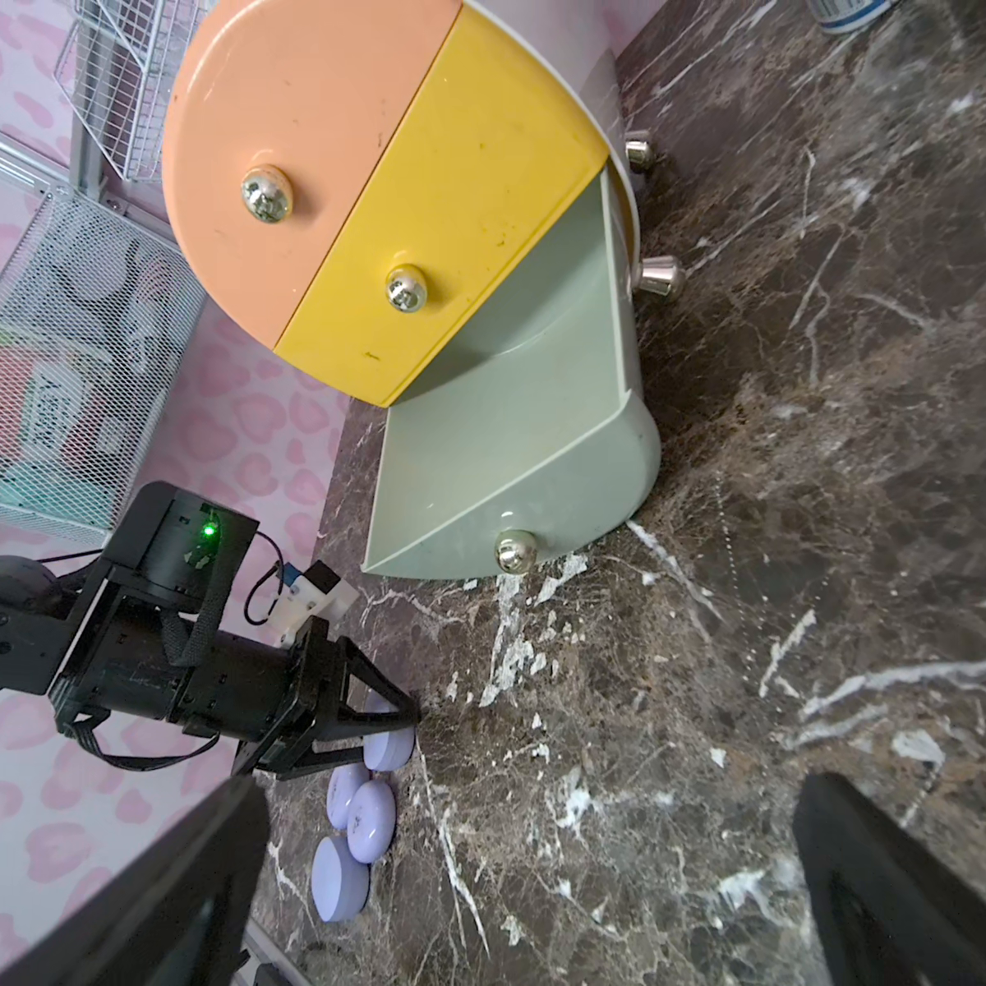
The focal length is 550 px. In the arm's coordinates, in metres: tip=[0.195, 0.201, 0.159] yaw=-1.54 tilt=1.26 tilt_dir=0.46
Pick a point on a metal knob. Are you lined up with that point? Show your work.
Metal knob: at (269, 193)
Where the gripper would land if lowered straight down: (906, 846)
Offset right in the image ≈ -0.094 m
Offset up in the image ≈ 0.230 m
Image right, in the arm's axes = (cos(yaw), sin(yaw)) = (cos(-1.54), sin(-1.54)) = (0.031, -1.000)
Image up, in the arm's axes = (-sin(yaw), cos(yaw)) = (1.000, 0.031)
Move = offset right * image right + offset up * image up = -0.094 * (0.031, -1.000) + 0.230 * (1.000, 0.031) = (0.227, 0.101) m
Target = tip + move = (0.195, 0.201) + (0.227, 0.101) = (0.422, 0.302) m
Distance to move = sqrt(0.227^2 + 0.101^2) = 0.248 m
Lined up (within 0.02 m)? 0.248 >= 0.02, so no
